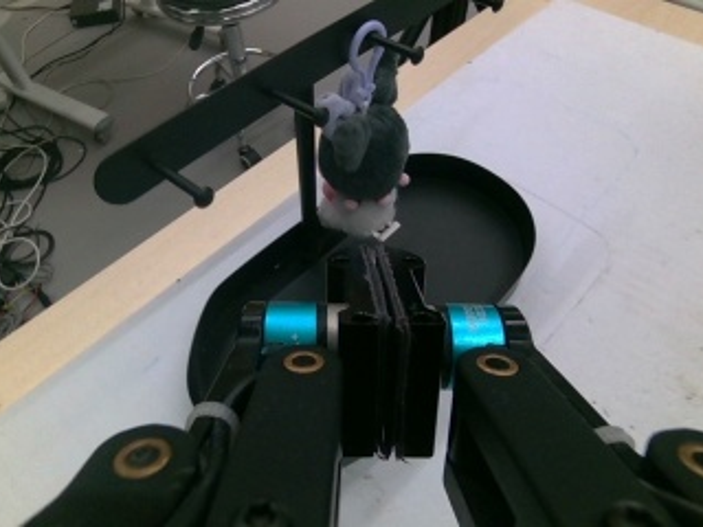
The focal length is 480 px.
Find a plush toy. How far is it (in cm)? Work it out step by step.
Location: (365, 135)
Opposite edges: (320, 143), (408, 142)
Size in pixels = √((408 − 320)² + (143 − 142)²) = 88 px
Real size ≈ 5.3 cm
Depth = focal length × real size / size in pixels = 480 × 5.3 / 88 = 28.9 cm
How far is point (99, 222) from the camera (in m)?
1.286
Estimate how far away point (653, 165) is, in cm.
43.5
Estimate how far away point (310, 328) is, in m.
0.088
